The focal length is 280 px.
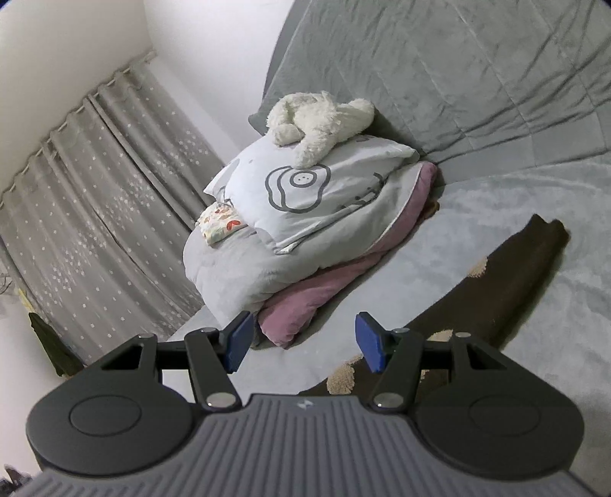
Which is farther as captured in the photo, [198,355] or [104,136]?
[104,136]

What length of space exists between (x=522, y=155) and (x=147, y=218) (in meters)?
2.570

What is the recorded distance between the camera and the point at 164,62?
2.142 meters

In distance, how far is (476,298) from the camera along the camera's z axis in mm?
282

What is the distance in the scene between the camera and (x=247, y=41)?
1.117m

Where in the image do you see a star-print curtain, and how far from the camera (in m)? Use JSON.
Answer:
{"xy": [96, 199], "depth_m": 2.053}

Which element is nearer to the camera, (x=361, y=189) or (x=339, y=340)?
(x=339, y=340)

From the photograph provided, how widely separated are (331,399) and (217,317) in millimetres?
647

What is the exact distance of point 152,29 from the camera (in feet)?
5.557

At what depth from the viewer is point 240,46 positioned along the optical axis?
3.900ft

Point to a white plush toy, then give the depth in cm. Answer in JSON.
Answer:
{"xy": [317, 119], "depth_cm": 60.9}

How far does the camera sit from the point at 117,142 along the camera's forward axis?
6.817 feet

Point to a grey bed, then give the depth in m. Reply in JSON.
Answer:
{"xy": [497, 229], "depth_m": 0.366}

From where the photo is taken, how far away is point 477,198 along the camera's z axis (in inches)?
18.15

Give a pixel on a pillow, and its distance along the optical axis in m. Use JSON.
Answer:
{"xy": [325, 191], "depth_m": 0.564}

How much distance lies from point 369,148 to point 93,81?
2863 millimetres

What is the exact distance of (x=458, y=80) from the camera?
412 mm

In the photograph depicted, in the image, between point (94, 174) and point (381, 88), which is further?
point (94, 174)

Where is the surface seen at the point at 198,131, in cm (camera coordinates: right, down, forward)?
(-101.9, -111.0, 237.1)

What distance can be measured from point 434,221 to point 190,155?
7.879ft

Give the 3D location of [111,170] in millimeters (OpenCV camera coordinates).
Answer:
(-1777, -724, 2081)
